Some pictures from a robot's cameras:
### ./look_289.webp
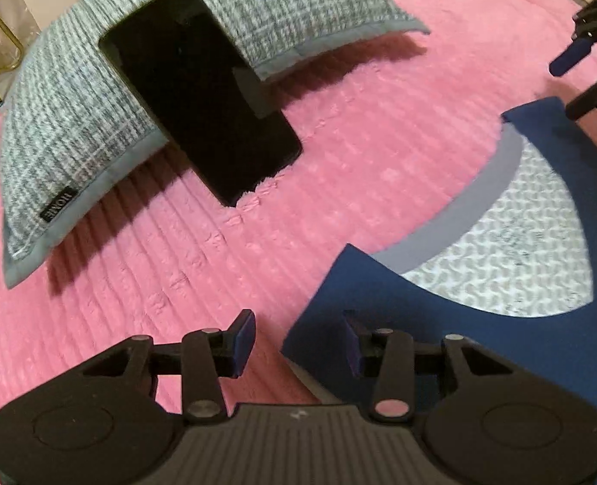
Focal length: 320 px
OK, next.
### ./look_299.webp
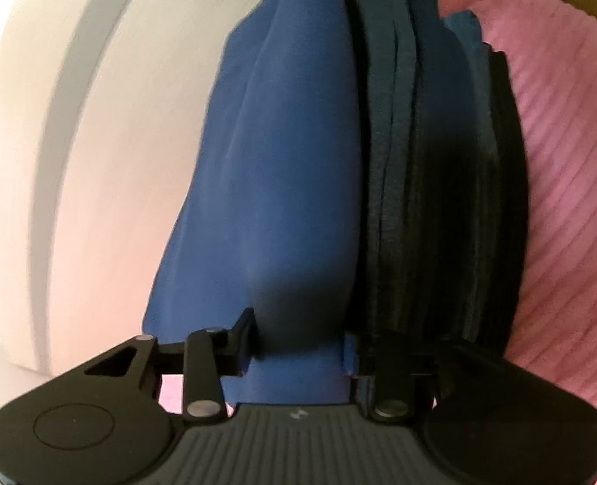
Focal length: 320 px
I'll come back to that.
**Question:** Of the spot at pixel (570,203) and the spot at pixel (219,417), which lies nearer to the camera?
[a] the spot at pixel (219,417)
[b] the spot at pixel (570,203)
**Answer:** a

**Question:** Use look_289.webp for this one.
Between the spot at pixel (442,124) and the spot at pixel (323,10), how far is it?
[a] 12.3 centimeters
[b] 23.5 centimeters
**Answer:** a

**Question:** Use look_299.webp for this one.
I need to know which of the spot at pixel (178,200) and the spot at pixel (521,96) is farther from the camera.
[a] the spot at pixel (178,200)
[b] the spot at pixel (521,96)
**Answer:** a

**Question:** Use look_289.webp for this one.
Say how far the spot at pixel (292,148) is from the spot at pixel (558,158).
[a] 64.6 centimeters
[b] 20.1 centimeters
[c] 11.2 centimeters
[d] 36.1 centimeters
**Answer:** b

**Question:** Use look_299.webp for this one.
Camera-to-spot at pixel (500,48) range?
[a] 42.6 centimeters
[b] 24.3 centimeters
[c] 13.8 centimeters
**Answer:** b

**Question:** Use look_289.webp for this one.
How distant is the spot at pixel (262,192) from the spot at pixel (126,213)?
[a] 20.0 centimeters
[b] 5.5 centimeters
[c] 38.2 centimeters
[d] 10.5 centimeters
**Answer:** d

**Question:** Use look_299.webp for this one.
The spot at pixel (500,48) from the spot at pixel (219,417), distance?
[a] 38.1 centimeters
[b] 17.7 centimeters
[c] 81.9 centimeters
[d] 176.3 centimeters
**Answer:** a

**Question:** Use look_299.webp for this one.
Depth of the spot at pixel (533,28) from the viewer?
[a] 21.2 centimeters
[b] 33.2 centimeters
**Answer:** a

